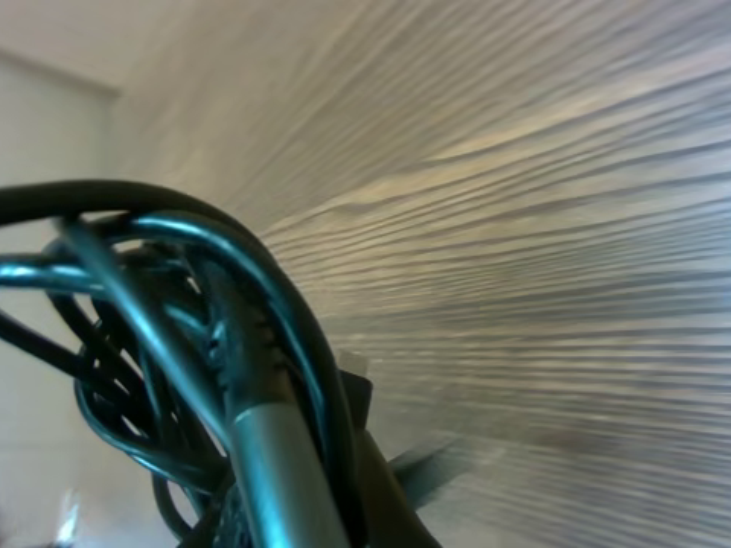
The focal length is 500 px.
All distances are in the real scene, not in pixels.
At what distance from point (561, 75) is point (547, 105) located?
0.012 meters

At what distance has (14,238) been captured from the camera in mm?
753

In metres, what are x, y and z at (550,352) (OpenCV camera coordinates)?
(0.067, 0.029, 0.186)

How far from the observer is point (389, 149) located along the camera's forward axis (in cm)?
26.7

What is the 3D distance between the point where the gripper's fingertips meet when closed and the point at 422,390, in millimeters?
141

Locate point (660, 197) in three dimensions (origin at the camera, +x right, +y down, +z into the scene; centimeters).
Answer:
(9.4, -2.5, 16.4)

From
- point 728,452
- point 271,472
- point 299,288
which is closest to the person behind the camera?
point 271,472

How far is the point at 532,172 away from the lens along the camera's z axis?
0.654ft

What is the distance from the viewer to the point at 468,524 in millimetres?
203

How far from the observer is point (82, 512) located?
0.726m

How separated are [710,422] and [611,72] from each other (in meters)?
0.119

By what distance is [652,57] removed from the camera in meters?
0.170

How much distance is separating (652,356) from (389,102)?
0.181 metres

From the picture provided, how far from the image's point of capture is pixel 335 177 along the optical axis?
0.302 m

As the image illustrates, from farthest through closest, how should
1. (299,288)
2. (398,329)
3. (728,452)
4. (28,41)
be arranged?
(28,41)
(299,288)
(398,329)
(728,452)

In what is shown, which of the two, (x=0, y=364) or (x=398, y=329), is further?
(x=0, y=364)

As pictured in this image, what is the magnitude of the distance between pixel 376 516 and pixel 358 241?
0.729 feet

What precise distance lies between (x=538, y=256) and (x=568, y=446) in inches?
2.72

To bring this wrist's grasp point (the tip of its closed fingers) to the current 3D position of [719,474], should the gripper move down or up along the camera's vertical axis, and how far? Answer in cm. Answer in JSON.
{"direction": "down", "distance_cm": 2.2}

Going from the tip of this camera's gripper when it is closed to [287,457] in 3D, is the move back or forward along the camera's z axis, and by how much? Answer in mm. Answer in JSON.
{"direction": "back", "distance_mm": 33}

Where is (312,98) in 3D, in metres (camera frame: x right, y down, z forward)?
(-0.036, -0.120, 0.333)

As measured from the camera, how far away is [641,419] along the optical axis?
16.0 centimetres

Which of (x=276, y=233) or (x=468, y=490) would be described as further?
(x=276, y=233)

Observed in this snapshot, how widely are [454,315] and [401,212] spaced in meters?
0.064

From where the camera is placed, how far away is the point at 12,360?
72.4cm

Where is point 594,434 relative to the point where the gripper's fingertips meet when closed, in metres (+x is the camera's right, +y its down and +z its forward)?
(0.083, 0.019, 0.076)

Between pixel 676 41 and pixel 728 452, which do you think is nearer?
pixel 728 452
